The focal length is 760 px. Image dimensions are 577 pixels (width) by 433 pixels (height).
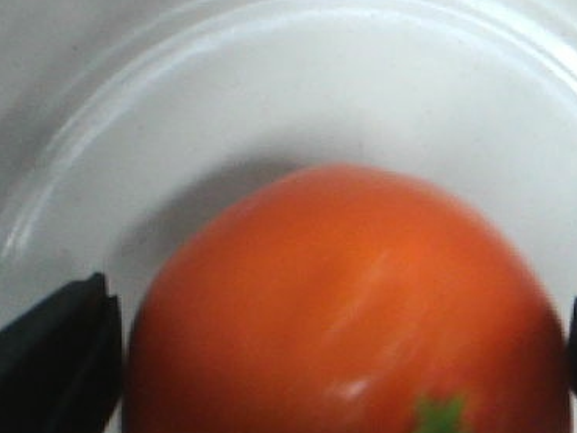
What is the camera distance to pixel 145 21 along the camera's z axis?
15.4cm

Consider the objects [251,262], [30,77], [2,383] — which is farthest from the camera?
[30,77]

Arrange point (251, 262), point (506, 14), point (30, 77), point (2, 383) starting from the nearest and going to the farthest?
point (2, 383) < point (251, 262) < point (30, 77) < point (506, 14)

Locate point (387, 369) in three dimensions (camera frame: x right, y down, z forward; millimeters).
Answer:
(12, 19, 96)

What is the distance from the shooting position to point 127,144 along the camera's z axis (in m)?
0.154

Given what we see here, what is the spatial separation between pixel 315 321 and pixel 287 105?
7.2 centimetres

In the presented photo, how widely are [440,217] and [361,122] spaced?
0.195 feet

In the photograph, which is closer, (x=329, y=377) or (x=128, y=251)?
(x=329, y=377)

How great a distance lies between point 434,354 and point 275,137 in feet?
0.249

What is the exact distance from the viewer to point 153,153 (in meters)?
0.155

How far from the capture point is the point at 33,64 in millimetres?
142

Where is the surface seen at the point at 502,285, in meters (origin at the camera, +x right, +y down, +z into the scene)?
(0.030, 0.010, 0.105)

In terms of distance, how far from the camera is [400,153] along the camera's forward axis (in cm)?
16.6

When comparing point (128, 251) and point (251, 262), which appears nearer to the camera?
point (251, 262)

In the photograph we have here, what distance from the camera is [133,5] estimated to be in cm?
15.0

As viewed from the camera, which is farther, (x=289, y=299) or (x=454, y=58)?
(x=454, y=58)

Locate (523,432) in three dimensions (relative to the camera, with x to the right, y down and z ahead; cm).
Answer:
(3.0, 2.8, 10.0)

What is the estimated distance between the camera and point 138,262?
15.3 centimetres

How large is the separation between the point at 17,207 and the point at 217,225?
53 mm

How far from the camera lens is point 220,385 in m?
0.102

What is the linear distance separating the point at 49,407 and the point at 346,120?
9.2cm

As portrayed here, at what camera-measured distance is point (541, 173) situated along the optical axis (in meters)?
0.172
